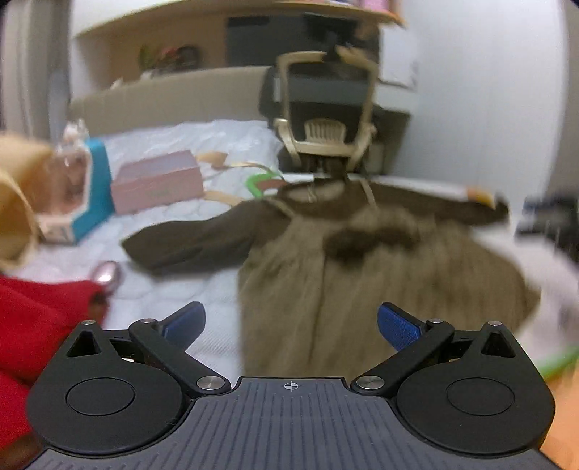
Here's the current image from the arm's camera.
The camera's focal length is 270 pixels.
point x=256, y=246 camera distance:
36.4 cm
point x=414, y=82 farther than point x=425, y=351 by:
140.7 cm
range offset point x=167, y=116 behind point x=73, y=287:
120.6 cm
depth of point x=469, y=217:
47.7 cm
point x=363, y=240 depth:
37.3 cm
point x=425, y=351 / point x=167, y=116 distance:
182.2 cm
